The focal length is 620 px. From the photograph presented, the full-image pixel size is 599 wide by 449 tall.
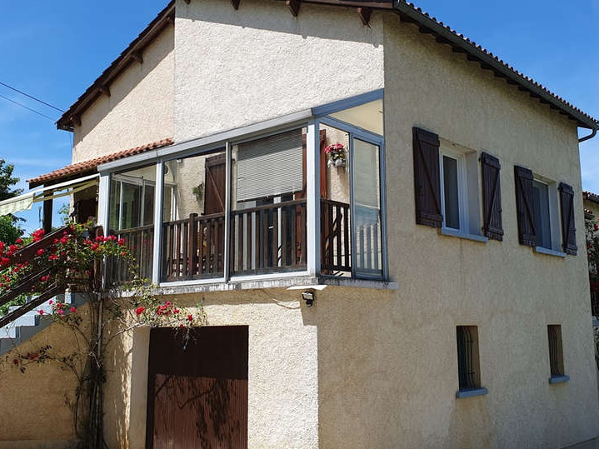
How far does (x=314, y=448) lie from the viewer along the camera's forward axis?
8748 mm

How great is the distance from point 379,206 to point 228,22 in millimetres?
5524

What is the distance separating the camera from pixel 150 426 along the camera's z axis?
39.4 feet

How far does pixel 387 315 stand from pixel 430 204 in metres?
2.30

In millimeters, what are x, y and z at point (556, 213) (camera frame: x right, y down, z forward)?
(6515, -279, 15608)

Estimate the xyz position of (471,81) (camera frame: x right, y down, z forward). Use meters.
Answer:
(3.60, -2.99, 12.81)

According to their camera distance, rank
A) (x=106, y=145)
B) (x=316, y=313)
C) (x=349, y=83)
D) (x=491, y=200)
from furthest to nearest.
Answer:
(x=106, y=145) > (x=491, y=200) > (x=349, y=83) > (x=316, y=313)

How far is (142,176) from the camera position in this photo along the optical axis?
14.1 metres

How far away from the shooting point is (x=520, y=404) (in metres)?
12.8

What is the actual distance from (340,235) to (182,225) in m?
3.29

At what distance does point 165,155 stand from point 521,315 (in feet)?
26.8

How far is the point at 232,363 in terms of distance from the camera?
1075 centimetres

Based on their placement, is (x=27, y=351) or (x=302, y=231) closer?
(x=302, y=231)

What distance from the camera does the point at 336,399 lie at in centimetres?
897

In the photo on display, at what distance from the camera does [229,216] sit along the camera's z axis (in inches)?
407

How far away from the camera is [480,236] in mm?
12272

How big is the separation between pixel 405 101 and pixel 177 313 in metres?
5.45

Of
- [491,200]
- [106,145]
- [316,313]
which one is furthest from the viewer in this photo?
[106,145]

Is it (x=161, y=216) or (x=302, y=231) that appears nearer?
(x=302, y=231)

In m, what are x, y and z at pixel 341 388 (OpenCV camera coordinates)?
(0.62, 2.39, 9.08)

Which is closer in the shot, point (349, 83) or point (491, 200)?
point (349, 83)

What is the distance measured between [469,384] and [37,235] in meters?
9.02

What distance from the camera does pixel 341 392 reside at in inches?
356
